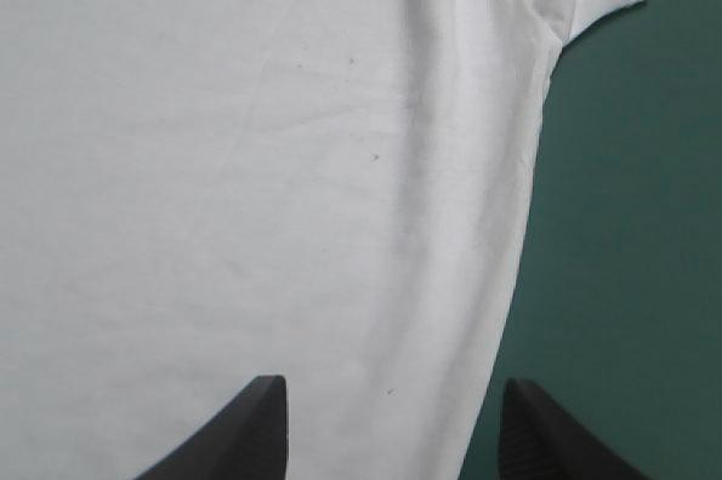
<question>What's the vertical misalignment between the gripper heading and the T-shirt located at (251,188), seen in the wrist cam?</question>
<answer>6 millimetres up</answer>
<question>How far left or right should I steer the arm to line up with the T-shirt located at (251,188)?</question>
<answer>66 millimetres to the left</answer>
<question>How far does the arm still need to advance before the fingertips are even with the T-shirt located at (251,188)?</question>
<answer>Approx. 174 millimetres</answer>
